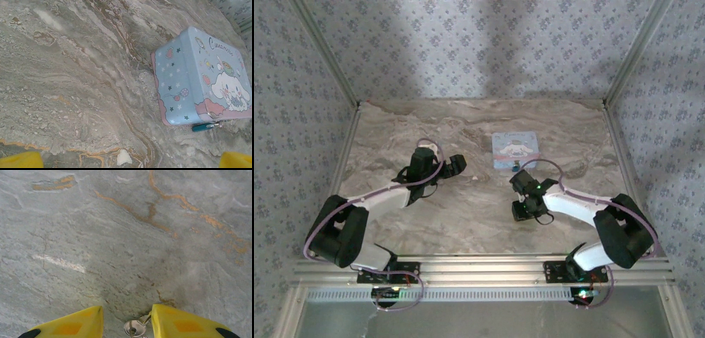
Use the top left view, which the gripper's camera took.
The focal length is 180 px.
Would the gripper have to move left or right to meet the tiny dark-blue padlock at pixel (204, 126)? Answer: right
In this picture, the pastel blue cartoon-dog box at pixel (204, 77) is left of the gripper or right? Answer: right
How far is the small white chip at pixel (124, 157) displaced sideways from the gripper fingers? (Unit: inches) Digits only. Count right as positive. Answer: -0.2
